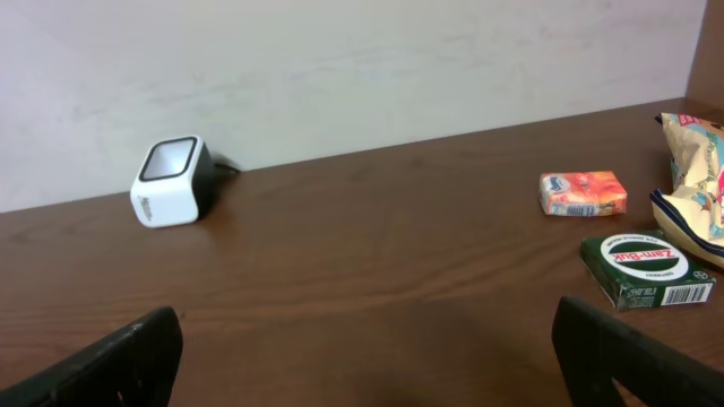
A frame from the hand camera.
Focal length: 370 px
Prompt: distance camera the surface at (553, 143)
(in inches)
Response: around 21.5 inches

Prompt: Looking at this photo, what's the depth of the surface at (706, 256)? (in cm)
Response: around 28.5 centimetres

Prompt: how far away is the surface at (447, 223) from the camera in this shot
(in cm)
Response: around 41.4 centimetres

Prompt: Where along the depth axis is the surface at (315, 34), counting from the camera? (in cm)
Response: around 52.8 centimetres

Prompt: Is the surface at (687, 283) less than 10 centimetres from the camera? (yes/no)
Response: no

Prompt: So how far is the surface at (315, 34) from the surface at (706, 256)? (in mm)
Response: around 502 millimetres

